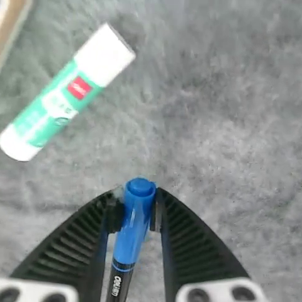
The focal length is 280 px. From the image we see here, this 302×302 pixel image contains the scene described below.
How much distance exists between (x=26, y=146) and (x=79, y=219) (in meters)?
0.067

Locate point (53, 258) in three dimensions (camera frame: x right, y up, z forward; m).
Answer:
(-0.030, -0.033, 0.088)

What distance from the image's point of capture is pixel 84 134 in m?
0.167

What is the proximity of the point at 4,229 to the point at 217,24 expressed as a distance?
0.604 ft

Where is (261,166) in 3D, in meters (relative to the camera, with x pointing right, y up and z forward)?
(0.066, -0.010, 0.169)

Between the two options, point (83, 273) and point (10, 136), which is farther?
point (10, 136)

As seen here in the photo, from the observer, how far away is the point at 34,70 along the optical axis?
154mm

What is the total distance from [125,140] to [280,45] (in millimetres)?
97

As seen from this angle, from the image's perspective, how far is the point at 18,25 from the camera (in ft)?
0.469

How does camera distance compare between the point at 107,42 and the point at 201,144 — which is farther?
the point at 201,144

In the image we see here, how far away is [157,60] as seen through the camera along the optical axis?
0.149 metres

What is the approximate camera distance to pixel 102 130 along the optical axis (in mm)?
165

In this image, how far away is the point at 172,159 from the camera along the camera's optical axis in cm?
17.0

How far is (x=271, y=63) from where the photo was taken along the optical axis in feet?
0.483

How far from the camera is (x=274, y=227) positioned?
7.20 inches

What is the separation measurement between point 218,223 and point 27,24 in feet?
0.522
